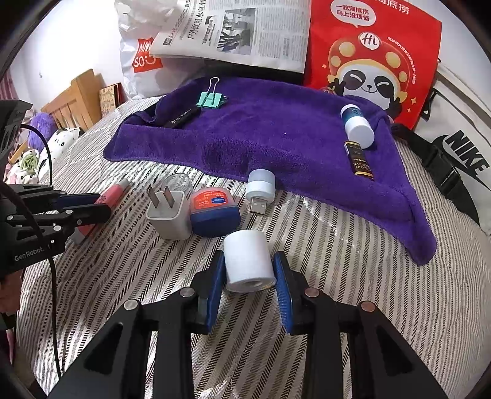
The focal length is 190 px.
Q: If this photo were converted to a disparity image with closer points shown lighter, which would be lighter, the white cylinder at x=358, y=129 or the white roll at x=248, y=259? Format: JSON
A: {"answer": "the white roll"}
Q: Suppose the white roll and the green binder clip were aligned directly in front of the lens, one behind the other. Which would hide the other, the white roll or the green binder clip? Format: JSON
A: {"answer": "the white roll"}
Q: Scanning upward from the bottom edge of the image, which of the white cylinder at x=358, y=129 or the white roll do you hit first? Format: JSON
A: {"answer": "the white roll"}
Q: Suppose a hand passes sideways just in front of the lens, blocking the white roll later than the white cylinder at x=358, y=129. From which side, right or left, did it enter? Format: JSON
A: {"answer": "right"}
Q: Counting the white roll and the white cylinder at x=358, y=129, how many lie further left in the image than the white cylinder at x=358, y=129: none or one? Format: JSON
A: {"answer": "one"}
